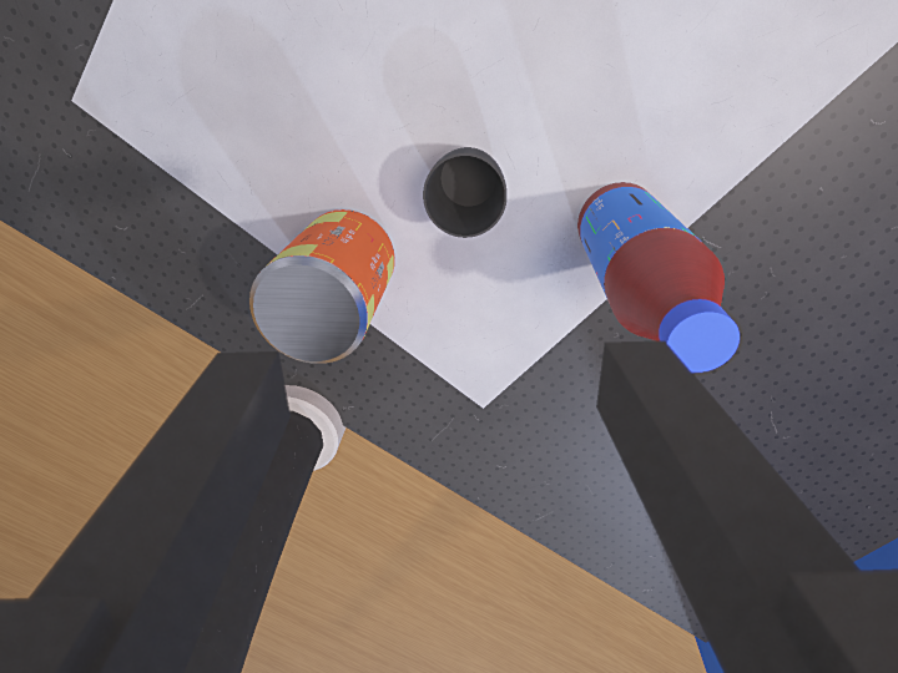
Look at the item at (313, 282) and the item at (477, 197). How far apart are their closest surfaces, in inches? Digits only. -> 1.9
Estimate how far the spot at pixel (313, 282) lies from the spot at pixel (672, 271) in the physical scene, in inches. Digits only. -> 7.7
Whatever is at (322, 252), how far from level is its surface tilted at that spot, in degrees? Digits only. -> 90
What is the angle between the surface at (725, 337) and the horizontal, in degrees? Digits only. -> 0
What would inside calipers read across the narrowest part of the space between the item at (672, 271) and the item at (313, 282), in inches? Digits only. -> 5.5
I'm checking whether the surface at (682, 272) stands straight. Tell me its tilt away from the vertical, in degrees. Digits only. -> 24
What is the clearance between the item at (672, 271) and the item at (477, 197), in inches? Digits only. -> 2.3
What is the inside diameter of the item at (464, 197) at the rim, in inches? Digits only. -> 2.0
